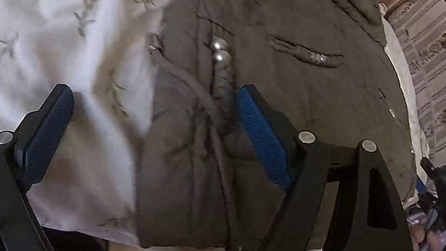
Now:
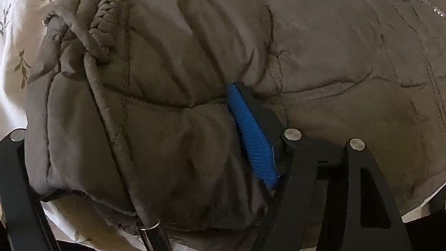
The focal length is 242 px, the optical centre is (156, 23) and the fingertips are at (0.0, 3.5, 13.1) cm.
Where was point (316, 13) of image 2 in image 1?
[332, 95]
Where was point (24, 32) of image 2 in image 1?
[119, 46]
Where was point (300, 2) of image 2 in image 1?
[325, 83]
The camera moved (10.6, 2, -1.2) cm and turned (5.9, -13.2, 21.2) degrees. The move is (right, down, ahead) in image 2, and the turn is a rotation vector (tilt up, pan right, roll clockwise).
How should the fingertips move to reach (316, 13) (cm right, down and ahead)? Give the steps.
In image 1: (332, 95)
Lens distortion: too large to triangulate
Depth by eye: about 13.6 cm
Right of the camera: about 10.7 cm
Down from the camera: about -0.7 cm
From the fingertips = (right, down, depth) - fingertips = (10.7, -0.7, 13.6) - (0.0, 3.5, 13.1) = (10.7, -4.2, 0.5) cm
Between the fingers? no
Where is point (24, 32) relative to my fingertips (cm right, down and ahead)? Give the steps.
In image 1: (119, 46)
Lens distortion: too large to triangulate
Depth by eye: about 14.3 cm
Right of the camera: about -8.7 cm
Down from the camera: about 0.6 cm
From the fingertips = (right, down, depth) - fingertips = (-8.7, 0.6, 14.3) - (0.0, 3.5, 13.1) = (-8.7, -2.9, 1.2) cm
Between the fingers? no
